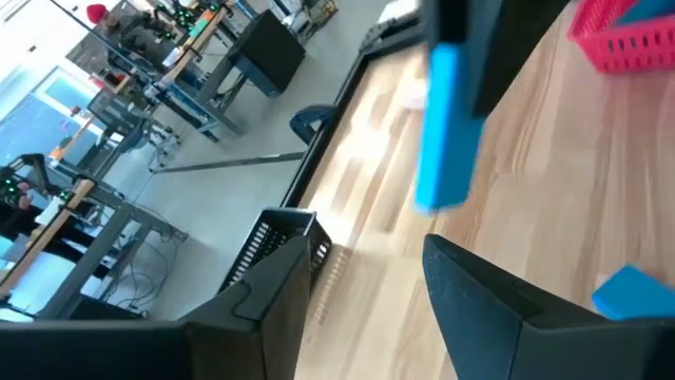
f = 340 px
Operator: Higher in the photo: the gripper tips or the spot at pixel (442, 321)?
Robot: the gripper tips
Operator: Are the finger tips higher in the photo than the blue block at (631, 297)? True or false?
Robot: true
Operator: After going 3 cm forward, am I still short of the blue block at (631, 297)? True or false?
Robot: true
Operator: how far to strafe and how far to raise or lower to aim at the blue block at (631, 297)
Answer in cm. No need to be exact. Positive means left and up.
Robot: [-15, -6]
